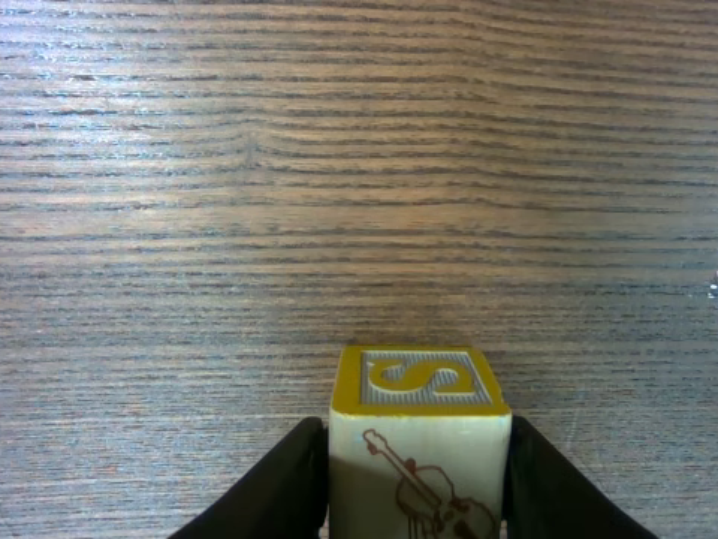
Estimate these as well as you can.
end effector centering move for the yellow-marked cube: Right 0.1 cm and up 1.5 cm
